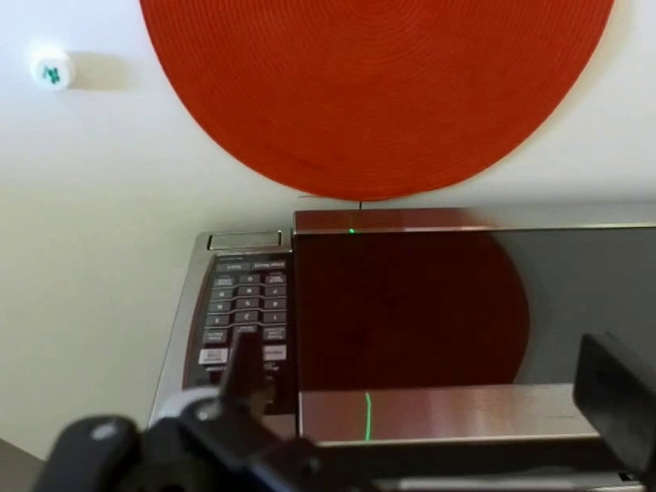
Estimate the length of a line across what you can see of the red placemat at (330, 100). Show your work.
True size: about 32.0 cm
Endpoints: (182, 100), (560, 100)
Apparent size = 560 - 182 = 378 px
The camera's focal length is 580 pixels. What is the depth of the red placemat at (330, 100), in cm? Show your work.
Distance = focal length * true size / apparent size = 580 * 32.0 / 378 = 49.1 cm
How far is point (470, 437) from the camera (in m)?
0.31
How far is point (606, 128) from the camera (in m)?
0.53
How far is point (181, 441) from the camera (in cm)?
11.2
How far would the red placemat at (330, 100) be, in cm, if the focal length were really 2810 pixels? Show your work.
Distance = focal length * true size / apparent size = 2810 * 32.0 / 378 = 237.9 cm
